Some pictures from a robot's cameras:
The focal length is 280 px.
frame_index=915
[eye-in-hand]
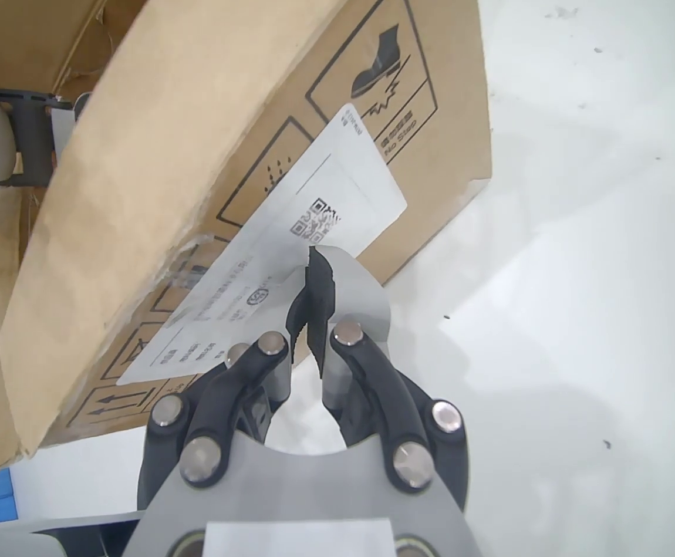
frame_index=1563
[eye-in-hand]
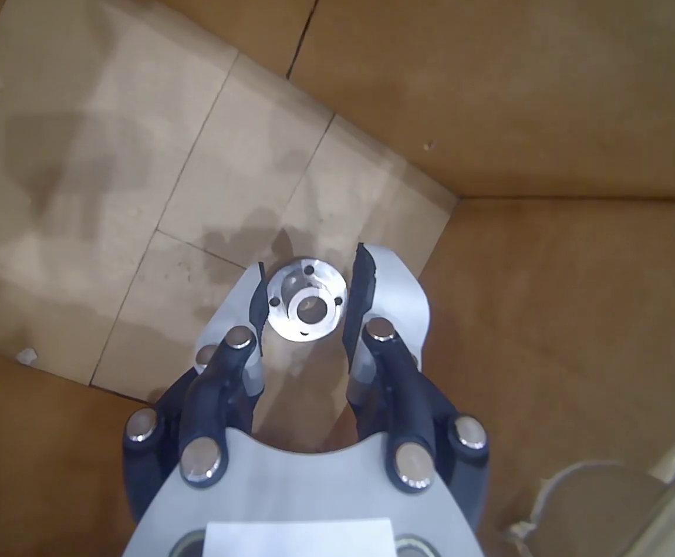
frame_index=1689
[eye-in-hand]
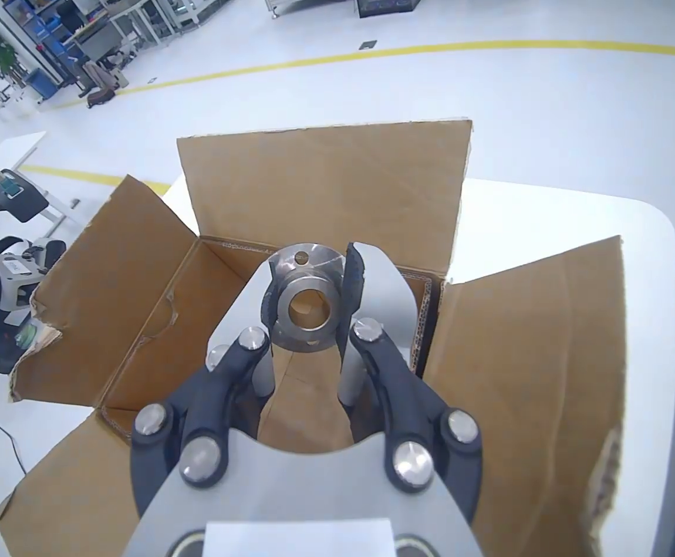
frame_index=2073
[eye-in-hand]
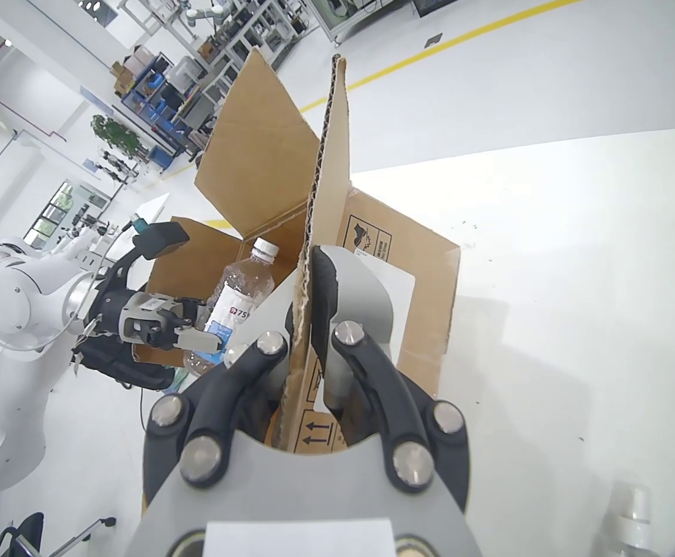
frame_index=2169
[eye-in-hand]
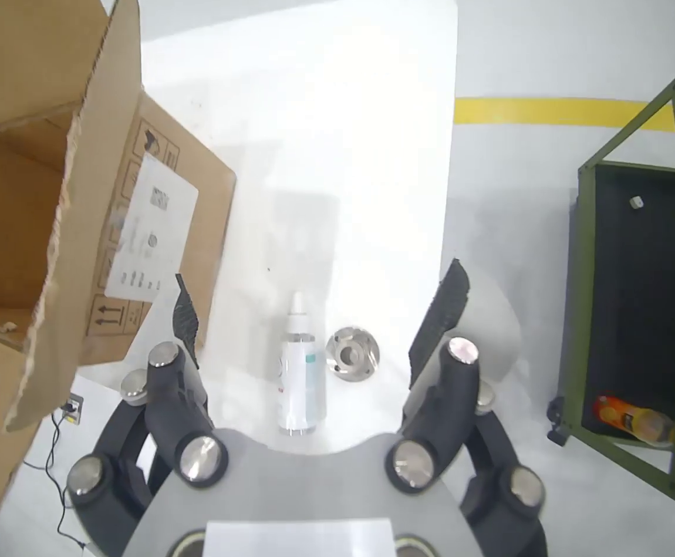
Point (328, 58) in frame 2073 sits three hundred seven centimetres from the camera.
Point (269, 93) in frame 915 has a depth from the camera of six centimetres.
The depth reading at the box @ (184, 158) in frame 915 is seven centimetres.
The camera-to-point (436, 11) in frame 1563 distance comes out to eight centimetres.
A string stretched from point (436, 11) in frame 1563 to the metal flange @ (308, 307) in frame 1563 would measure fifteen centimetres.
